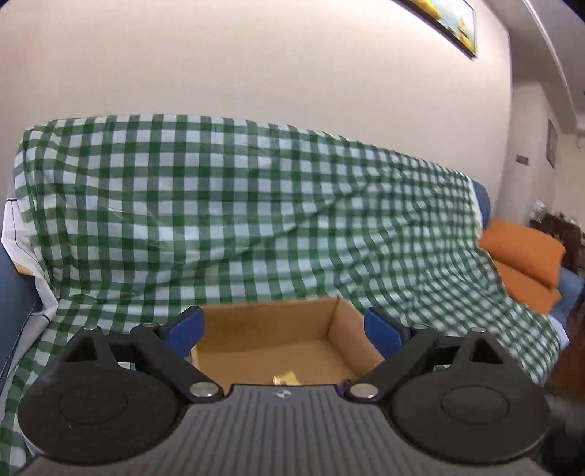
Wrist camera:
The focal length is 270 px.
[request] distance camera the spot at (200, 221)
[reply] 615 mm
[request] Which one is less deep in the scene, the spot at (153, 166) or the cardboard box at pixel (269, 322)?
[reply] the cardboard box at pixel (269, 322)
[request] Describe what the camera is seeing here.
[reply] A black two-fingered gripper is over an open cardboard box on a green and white checked cloth, with a pale wall behind.
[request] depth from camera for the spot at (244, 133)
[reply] 643 mm
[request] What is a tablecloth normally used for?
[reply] It covers a table to protect or decorate its surface.
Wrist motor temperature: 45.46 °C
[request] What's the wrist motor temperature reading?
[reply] The wrist motor is reading 45.46 °C.
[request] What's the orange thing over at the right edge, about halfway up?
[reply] A cushion or pillow, by the look
